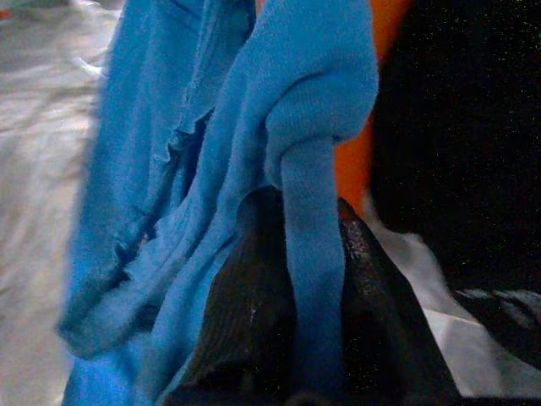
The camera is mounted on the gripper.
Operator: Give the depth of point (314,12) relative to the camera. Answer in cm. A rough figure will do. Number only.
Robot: 7
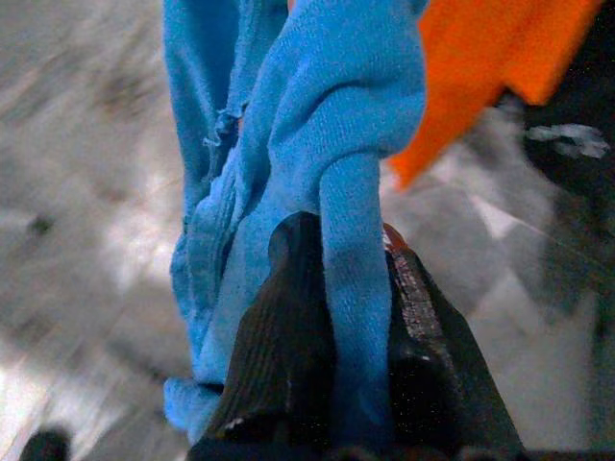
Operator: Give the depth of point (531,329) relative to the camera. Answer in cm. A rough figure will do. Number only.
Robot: 85
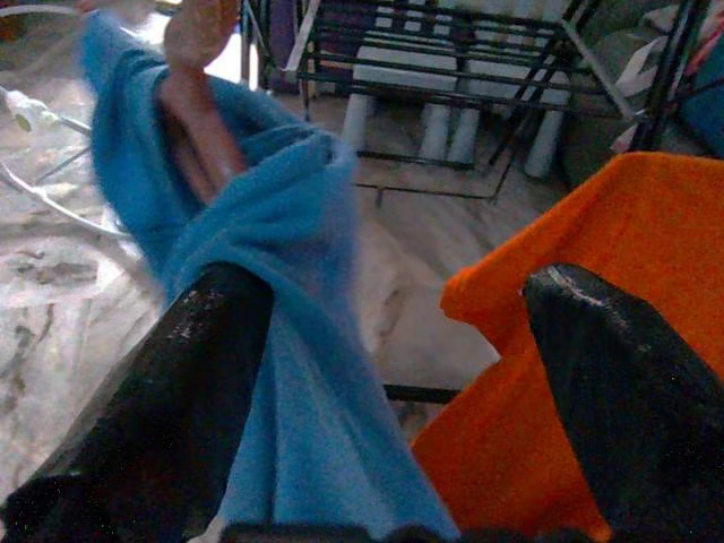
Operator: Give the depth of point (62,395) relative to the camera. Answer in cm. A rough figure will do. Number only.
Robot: 80
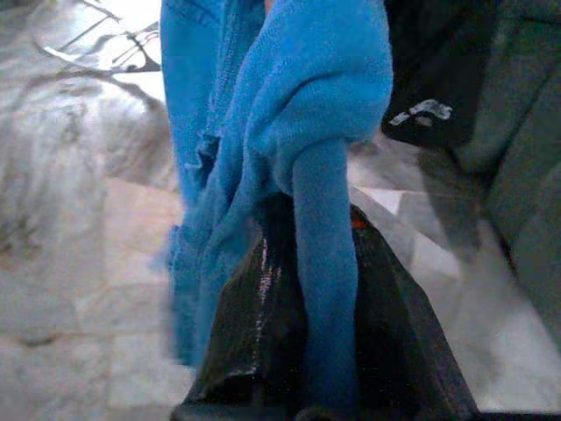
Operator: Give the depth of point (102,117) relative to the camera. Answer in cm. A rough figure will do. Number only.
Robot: 125
